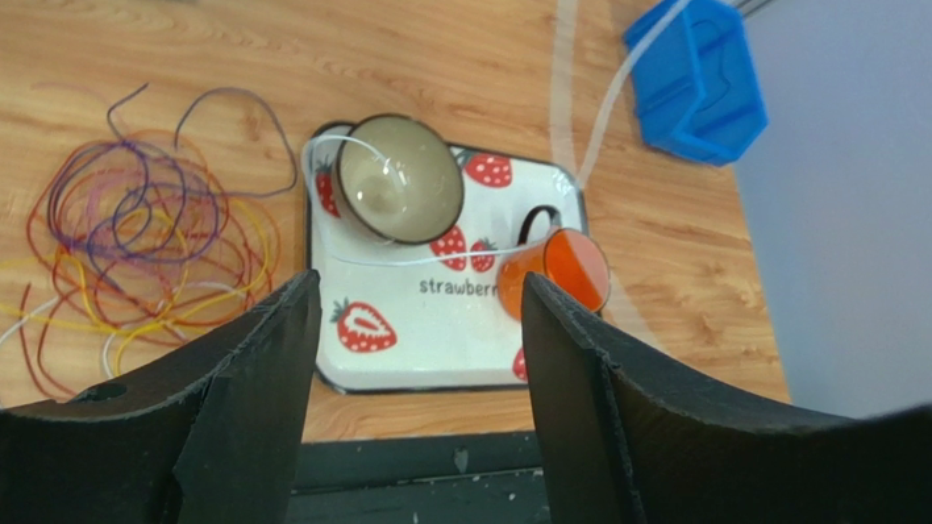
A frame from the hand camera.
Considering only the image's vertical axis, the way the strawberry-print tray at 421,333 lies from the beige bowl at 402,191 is down.
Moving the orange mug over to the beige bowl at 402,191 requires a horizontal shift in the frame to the left.
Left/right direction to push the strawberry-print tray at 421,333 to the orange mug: right.
